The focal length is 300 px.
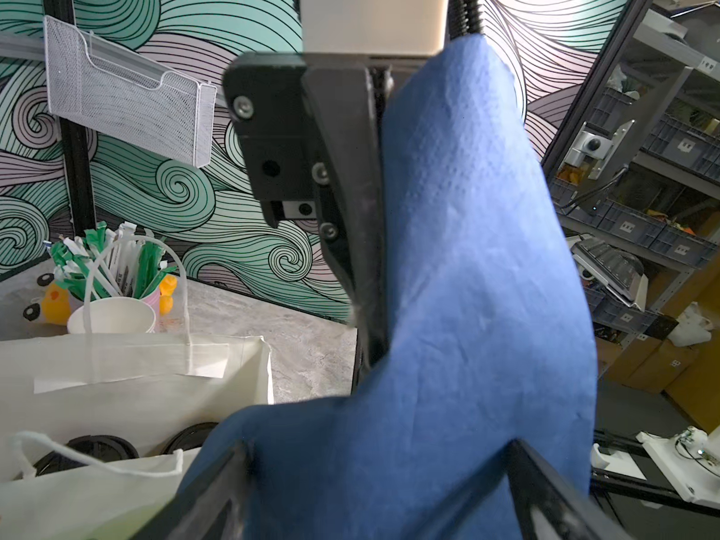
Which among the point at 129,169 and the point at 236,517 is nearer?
the point at 236,517

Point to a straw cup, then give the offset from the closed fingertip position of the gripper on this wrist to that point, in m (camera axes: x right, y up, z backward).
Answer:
[113,267], offset (-0.396, 0.057, -0.418)

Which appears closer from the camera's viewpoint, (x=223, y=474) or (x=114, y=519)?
(x=223, y=474)

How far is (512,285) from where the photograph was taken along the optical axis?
72 mm

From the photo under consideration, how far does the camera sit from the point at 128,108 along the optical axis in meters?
0.617

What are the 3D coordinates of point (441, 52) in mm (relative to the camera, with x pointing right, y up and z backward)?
(22, 53, -79)

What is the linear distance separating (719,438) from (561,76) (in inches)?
34.17

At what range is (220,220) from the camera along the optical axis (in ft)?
2.644

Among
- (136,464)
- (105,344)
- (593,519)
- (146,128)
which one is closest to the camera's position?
(593,519)

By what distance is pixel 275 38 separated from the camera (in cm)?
63.0

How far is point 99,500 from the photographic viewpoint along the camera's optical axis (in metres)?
0.212

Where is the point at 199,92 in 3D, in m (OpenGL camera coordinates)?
(-0.298, 0.311, -0.596)

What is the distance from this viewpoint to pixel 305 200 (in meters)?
0.132

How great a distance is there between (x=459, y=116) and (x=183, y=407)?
39.9cm

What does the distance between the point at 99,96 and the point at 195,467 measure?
2.547ft

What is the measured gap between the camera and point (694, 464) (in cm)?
68.9

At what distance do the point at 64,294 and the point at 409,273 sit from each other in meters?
0.721

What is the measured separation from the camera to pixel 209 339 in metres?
0.323
